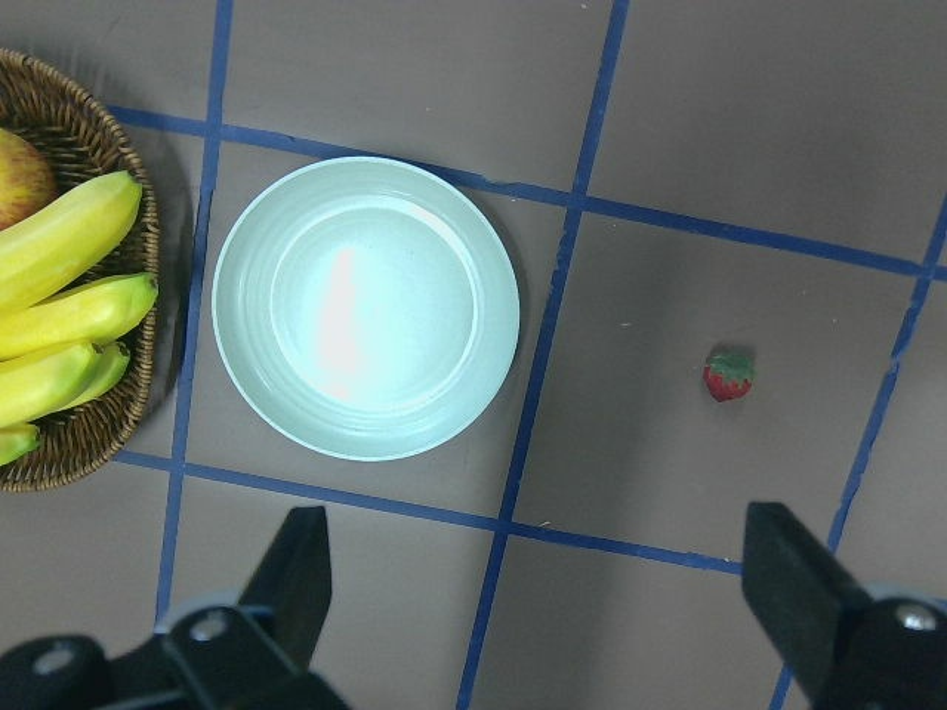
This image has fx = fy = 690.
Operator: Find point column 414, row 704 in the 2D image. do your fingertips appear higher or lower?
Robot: higher
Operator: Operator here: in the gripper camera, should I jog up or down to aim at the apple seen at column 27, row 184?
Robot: up
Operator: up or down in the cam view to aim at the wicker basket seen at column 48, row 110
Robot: up
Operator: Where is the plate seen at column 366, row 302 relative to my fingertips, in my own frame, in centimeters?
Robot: left 9.7 centimeters / up 0.9 centimeters / forward 30.6 centimeters
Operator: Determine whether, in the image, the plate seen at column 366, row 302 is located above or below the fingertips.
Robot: above
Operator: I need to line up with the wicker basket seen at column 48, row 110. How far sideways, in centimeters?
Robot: left 28.9 centimeters
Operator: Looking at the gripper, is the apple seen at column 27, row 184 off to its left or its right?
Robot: left
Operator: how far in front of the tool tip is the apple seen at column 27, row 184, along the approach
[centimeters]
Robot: ~25.3 centimeters
